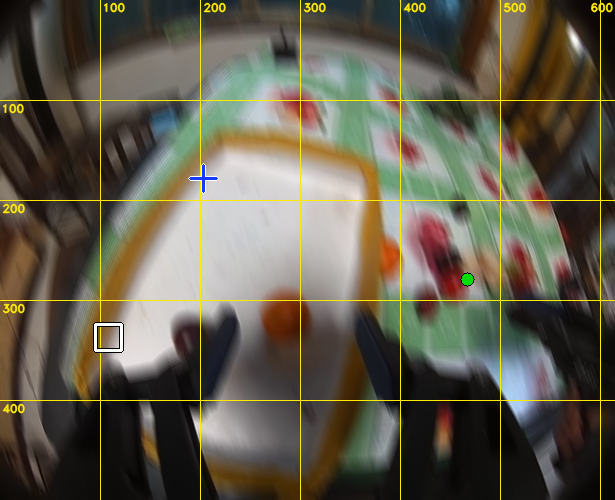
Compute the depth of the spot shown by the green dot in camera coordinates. It's about 222 millimeters away.
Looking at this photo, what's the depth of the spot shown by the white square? 140 millimeters or so.
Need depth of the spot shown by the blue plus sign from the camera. Roughly 241 millimeters.
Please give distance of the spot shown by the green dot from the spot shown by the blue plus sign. Looks like 325 millimeters.
